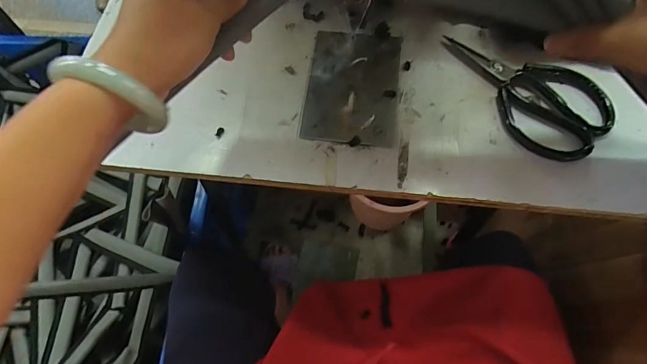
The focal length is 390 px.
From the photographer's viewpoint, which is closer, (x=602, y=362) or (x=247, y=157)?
(x=247, y=157)

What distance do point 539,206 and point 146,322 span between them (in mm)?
545

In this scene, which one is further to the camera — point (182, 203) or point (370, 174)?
point (182, 203)

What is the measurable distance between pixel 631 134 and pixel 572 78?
0.247 feet

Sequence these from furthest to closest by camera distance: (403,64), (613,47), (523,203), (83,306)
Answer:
(83,306) > (403,64) > (523,203) > (613,47)

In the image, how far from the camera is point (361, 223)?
1.034 meters

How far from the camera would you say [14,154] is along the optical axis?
20.5 cm

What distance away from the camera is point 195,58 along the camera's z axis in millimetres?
253

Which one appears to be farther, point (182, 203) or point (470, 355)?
point (182, 203)

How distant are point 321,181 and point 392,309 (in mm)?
252

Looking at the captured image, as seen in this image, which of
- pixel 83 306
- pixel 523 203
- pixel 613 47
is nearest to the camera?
pixel 613 47

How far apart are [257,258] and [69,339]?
1.486 feet

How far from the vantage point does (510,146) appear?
14.65 inches

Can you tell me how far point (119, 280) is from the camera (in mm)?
499

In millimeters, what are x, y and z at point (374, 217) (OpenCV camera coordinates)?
(134, 94, 1031)

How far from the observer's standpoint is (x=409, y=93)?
401 millimetres

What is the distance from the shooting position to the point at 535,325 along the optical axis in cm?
43.5

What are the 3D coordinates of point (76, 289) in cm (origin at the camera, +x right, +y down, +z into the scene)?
(-28.8, 12.5, 45.7)

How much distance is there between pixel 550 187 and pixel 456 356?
0.225 meters

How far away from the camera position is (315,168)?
14.58 inches

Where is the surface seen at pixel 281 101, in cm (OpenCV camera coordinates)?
(-4.4, -8.2, 40.2)

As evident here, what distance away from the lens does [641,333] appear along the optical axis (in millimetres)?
412

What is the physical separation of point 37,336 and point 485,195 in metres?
0.639
